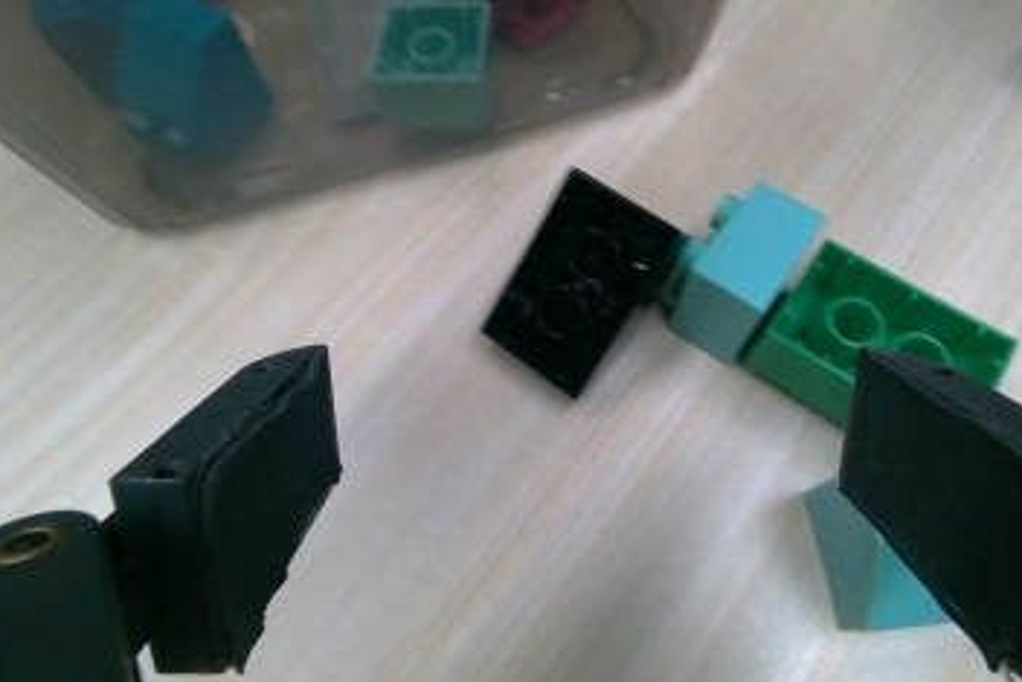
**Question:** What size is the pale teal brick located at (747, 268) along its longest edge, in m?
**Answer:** 0.042 metres

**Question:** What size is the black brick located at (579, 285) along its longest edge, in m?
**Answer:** 0.047 metres

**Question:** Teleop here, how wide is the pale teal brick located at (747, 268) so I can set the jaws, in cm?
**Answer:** 2.3 centimetres

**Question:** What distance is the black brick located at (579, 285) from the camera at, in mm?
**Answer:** 156 millimetres

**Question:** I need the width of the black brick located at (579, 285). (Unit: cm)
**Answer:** 3.0 centimetres

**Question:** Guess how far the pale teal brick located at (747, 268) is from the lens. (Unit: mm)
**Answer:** 144 millimetres

